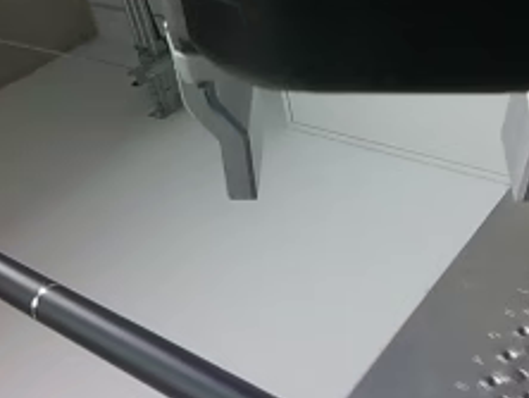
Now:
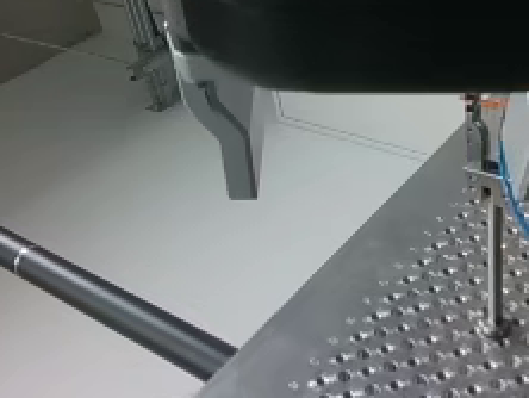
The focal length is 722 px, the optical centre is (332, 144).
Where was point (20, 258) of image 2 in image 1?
[38, 299]
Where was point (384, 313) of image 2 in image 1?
[502, 376]
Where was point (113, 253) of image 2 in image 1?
[118, 270]
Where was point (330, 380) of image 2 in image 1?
out of view
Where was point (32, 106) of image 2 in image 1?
[27, 113]
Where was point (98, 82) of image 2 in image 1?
[97, 88]
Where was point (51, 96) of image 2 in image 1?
[47, 103]
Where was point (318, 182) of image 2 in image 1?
[333, 192]
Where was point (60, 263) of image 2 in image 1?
[87, 306]
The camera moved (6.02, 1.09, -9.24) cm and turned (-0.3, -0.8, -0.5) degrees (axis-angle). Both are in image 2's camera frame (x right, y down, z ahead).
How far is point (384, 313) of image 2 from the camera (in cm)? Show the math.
In image 1: (502, 376)
Lens distortion: small
Without the rotation = (502, 376) rotated by (0.3, 0.8, 0.5) degrees = (510, 374)
Parallax in x = 510 - 384 = 126 px
Pixels from centre = 510 - 332 = 178 px
Depth = (focal length * move right - pixels from centre * move ahead) / parallax = (722 * 6.02 - 178 * (-9.24)) / 126 = (4346.44 - (-1644.72)) / 126 = 5991.16 / 126 = 47.5 cm
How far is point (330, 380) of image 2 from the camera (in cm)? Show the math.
In image 1: out of view, so can't triangulate
Depth by eye ~ 43.8 cm
